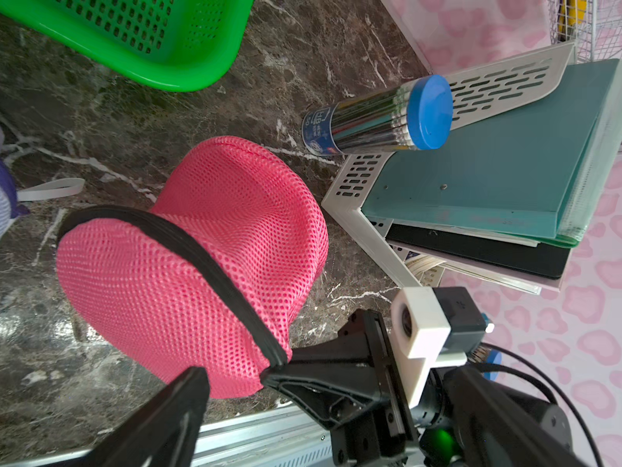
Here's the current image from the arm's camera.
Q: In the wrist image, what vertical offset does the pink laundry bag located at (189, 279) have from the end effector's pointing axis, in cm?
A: Jog 0.6 cm up.
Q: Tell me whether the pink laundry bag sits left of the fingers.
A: yes
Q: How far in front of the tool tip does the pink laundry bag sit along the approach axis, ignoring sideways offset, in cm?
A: Still 4.9 cm.
